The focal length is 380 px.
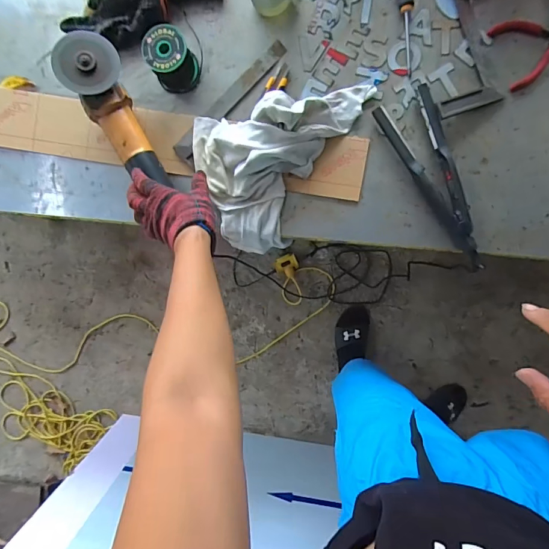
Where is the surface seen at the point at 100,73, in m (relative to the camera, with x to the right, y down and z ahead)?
(-0.266, -0.306, 0.585)

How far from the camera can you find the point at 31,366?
1.55 m

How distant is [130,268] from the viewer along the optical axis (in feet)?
4.80

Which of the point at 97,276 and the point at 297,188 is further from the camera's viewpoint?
the point at 97,276

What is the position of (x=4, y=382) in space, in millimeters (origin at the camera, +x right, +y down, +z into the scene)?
(-1114, 446, 1585)

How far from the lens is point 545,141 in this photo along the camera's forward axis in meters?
0.60

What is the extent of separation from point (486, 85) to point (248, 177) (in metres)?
0.41

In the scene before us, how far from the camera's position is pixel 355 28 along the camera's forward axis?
2.058ft

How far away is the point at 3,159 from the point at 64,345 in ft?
3.55

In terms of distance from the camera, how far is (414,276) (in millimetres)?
1348

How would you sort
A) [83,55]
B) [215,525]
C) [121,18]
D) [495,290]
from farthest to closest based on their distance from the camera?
[495,290], [121,18], [83,55], [215,525]

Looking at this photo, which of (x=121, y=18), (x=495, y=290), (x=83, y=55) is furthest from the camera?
(x=495, y=290)

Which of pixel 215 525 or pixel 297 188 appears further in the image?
pixel 297 188

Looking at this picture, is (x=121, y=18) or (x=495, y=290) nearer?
(x=121, y=18)

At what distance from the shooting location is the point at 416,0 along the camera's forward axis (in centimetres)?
60.8

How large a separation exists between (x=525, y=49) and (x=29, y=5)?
84.8cm

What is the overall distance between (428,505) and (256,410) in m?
1.16

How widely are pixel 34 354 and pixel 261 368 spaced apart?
3.134ft

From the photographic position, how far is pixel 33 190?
0.70 metres

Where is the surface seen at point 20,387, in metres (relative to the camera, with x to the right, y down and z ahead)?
(-1.029, 0.458, 1.557)

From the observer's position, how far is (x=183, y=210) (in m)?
0.54

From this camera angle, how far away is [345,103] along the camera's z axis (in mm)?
625

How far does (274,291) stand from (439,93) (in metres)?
0.92
